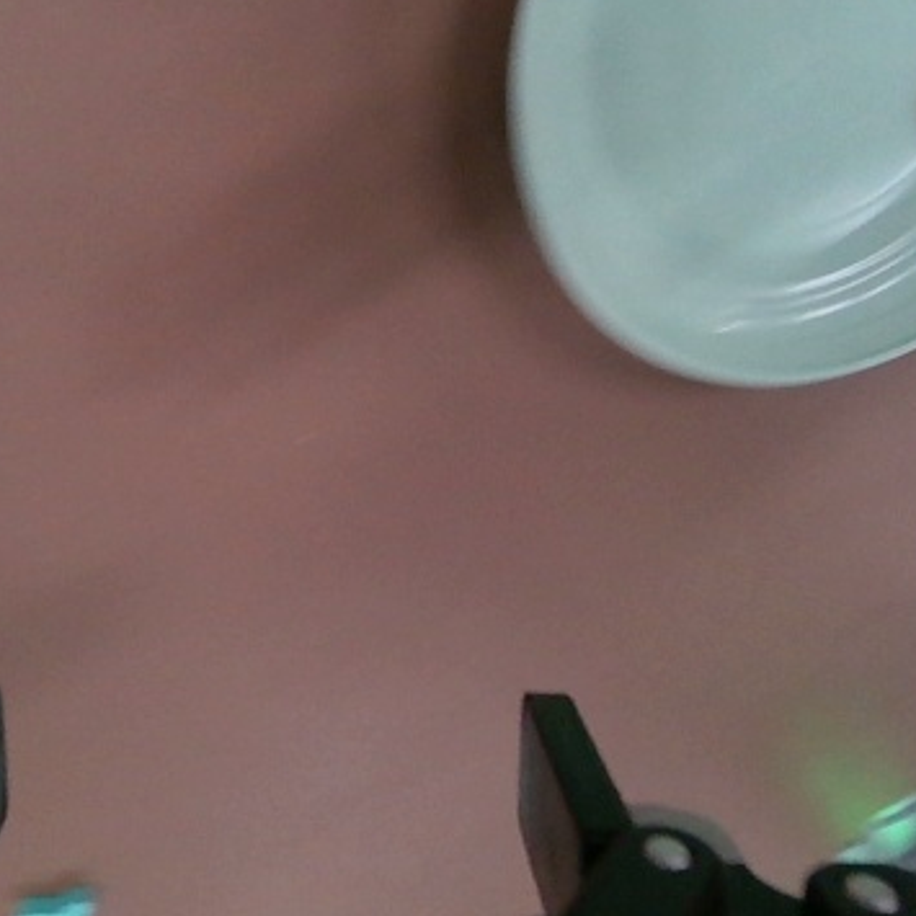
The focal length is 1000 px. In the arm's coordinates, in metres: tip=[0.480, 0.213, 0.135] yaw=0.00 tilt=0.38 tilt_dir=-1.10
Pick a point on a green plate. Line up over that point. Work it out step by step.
Green plate: pixel (796, 78)
Going straight down, the gripper lands at: (205, 359)
Offset right in the image ~ 0.170 m
Offset up in the image ~ 0.073 m
Image right, in the arm's axes = (cos(yaw), sin(yaw)) = (cos(0.00), sin(0.00)) = (1.000, 0.000)
Image up, in the arm's axes = (-sin(yaw), cos(yaw)) = (0.000, 1.000)
Move = offset right * image right + offset up * image up = 0.170 * (1.000, 0.000) + 0.073 * (0.000, 1.000) = (0.170, 0.073) m
New position = tip + move = (0.480, 0.213) + (0.170, 0.073) = (0.650, 0.286) m
Distance to move = sqrt(0.170**2 + 0.073**2) = 0.185 m
Lined up before moving (within 0.02 m)? 0.185 >= 0.02, so no
